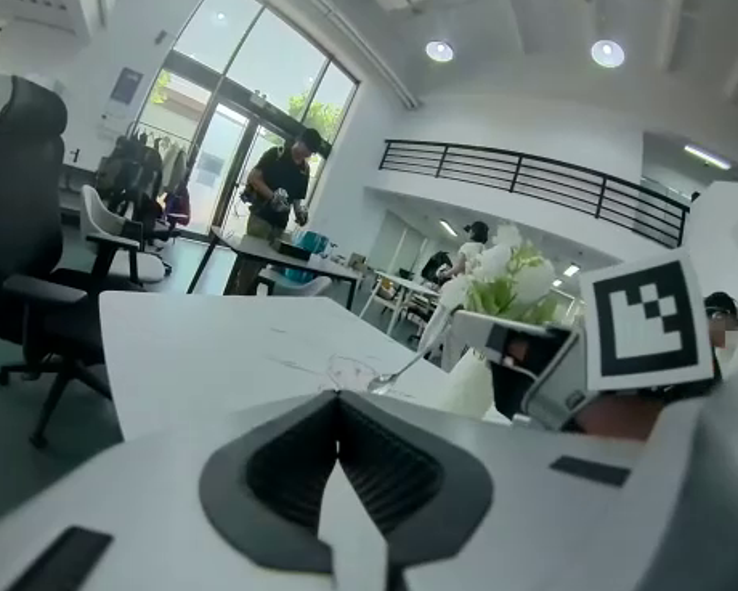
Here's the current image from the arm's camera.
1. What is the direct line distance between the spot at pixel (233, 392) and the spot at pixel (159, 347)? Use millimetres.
around 136mm
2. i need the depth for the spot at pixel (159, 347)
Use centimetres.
around 28.3cm
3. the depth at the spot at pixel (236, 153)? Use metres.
around 3.284m
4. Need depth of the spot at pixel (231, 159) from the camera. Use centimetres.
around 329.5cm
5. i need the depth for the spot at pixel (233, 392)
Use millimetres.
around 302mm
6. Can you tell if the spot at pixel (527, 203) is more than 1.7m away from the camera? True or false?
true
